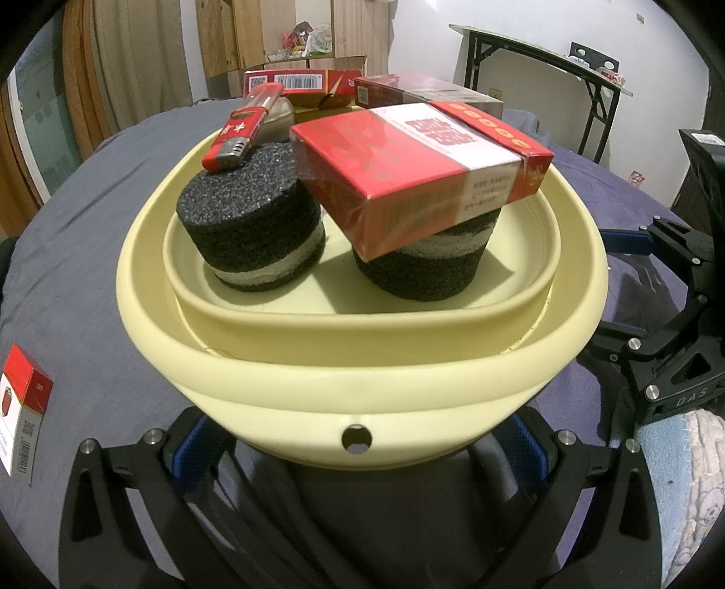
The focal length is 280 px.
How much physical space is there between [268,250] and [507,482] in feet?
0.411

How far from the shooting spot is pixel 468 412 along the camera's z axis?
0.062 meters

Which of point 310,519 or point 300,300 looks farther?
point 300,300

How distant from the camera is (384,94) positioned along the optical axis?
0.131 meters

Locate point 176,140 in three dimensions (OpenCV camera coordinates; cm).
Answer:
(-23.0, -20.6, 25.4)

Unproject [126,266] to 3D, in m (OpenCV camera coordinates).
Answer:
(-0.098, -0.015, 0.087)

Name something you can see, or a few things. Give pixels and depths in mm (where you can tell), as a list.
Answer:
- red lighter (240, 132): 106 mm
- cream basin (363, 363)
- red cigarette box (422, 172): 65 mm
- folding table (544, 59)

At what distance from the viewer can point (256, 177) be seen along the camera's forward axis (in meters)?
0.098

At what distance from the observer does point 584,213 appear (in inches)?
4.27

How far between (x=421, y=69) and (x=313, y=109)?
1753 millimetres

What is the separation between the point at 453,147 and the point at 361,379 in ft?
0.241

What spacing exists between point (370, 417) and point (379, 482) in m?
0.039

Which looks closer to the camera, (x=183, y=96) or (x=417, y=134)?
(x=417, y=134)

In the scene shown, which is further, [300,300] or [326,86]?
[326,86]

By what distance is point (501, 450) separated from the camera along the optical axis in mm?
81

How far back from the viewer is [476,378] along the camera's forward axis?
0.061 m

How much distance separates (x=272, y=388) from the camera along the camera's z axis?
6.0 centimetres

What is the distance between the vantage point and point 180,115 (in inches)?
13.01
